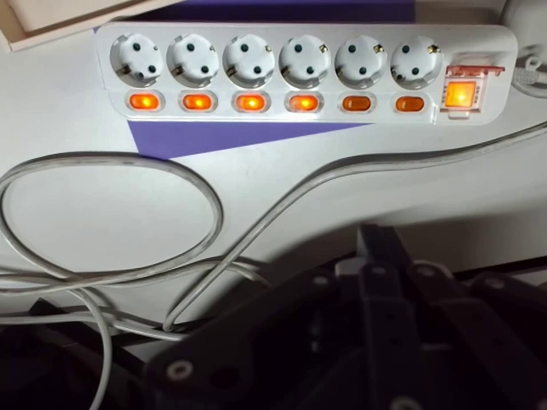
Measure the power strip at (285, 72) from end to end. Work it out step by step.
True size: about 31.0 cm
Edges: (101, 71), (512, 75)
Size in pixels = sqrt((512 - 101)^2 + (75 - 71)^2) = 411 px
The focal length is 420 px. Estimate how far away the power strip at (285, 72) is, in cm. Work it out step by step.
Depth = focal length * true size / size in pixels = 420 * 31.0 / 411 = 31.7 cm
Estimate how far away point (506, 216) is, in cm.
41.9
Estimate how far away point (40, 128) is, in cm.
37.3
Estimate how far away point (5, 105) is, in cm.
36.4
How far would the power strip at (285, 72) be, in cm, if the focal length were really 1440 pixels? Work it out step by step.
Depth = focal length * true size / size in pixels = 1440 * 31.0 / 411 = 108.6 cm
